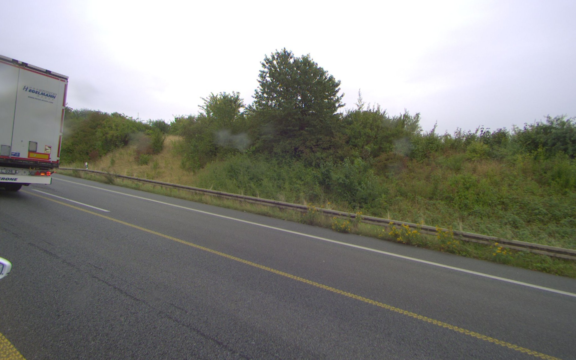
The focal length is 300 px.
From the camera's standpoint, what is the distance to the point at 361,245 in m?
9.37

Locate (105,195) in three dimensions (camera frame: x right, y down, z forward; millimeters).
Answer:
(-8546, 346, 13781)

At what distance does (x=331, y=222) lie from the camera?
12.8m

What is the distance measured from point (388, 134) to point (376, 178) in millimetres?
3166

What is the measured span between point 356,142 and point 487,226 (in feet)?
35.8

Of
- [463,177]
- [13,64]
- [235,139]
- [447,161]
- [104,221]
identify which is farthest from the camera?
[235,139]

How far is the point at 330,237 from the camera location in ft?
33.3

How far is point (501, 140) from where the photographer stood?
1921cm

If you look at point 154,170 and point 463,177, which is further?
point 154,170

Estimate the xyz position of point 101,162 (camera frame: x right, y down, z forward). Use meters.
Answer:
(-21.32, -2.80, 33.61)

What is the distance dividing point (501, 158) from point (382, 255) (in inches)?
572

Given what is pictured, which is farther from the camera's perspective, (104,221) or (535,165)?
(535,165)

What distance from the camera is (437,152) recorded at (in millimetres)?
20136

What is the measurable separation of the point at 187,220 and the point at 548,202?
16.1 metres

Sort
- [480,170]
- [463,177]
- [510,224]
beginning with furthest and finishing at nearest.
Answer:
1. [480,170]
2. [463,177]
3. [510,224]

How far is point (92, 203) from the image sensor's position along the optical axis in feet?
34.6

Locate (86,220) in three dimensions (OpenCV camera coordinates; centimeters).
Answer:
(-509, 79, 743)

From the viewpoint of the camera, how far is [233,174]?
21.8 m

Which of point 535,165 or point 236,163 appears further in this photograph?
point 236,163

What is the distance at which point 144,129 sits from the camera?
1535 inches

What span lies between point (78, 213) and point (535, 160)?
2224 centimetres

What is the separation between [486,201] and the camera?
14763mm

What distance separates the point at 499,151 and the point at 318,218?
13202 millimetres
